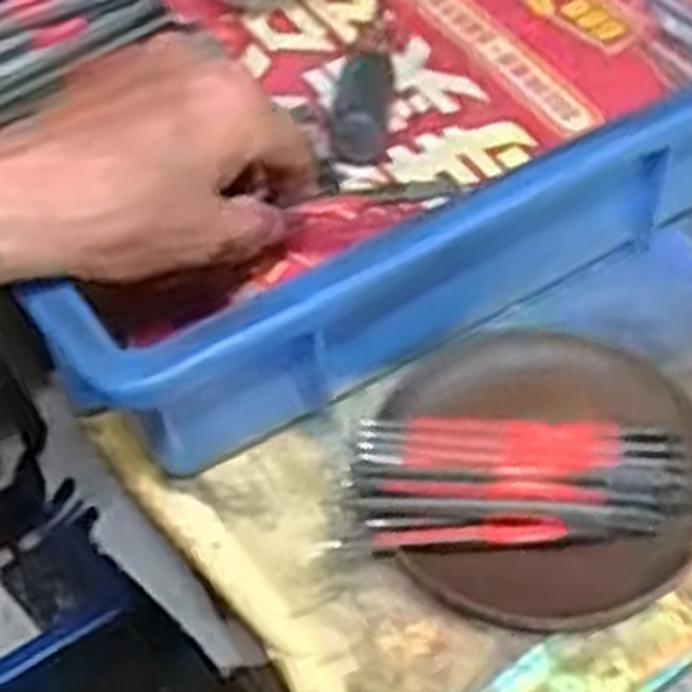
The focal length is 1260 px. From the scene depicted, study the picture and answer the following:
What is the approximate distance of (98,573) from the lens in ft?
2.222

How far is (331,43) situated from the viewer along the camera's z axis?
0.567 m

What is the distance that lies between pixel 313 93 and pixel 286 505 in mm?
198

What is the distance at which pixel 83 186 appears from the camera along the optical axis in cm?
36.4

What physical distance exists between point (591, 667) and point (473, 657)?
0.036m

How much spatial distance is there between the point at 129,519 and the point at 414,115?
21.0cm

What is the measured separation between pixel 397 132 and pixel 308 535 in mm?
188

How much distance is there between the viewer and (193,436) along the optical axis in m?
0.414

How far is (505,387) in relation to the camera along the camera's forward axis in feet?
1.403

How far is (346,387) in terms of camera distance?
0.447 meters

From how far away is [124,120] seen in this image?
1.240 ft

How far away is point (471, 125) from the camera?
1.731ft

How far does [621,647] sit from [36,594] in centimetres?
39.7

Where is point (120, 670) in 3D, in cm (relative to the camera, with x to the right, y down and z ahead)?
(-10.2, 14.9, 58.4)

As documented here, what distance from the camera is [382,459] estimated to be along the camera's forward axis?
1.347ft

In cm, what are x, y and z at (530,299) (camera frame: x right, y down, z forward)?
(7.0, -1.7, 47.3)

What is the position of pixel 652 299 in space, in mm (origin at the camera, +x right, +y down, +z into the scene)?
(118, -18, 481)
